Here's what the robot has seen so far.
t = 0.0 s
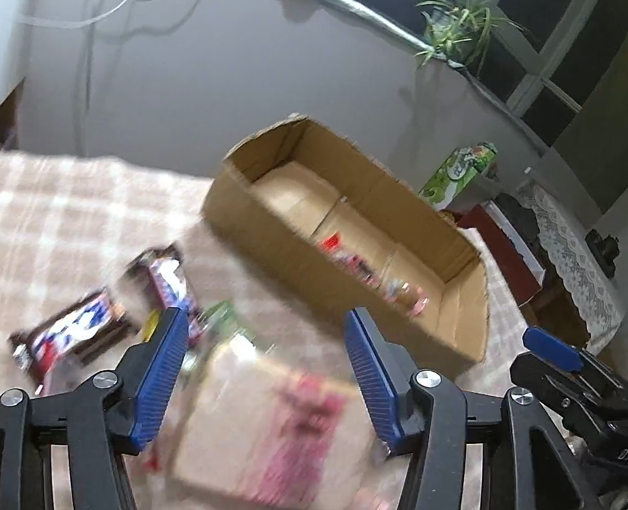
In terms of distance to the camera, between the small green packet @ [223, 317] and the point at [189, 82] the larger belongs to the point at [189, 82].
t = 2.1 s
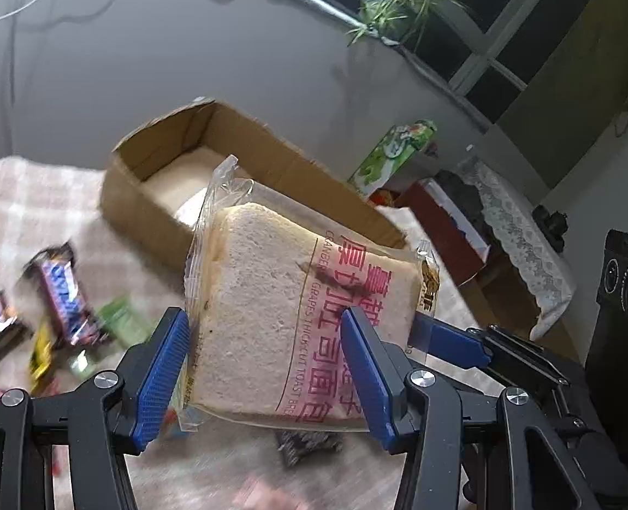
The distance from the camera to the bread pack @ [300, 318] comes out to 12.3 cm.
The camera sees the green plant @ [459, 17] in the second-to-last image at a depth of 55.2 cm.
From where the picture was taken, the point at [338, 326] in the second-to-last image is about 26.5 cm away.
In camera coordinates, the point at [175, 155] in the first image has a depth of 66.9 cm.
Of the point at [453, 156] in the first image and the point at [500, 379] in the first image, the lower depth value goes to the point at [500, 379] in the first image.
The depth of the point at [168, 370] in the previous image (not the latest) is 8.8 cm.
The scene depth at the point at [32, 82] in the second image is 39.1 cm.
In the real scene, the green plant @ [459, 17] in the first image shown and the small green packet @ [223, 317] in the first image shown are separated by 75.8 cm, point to point.
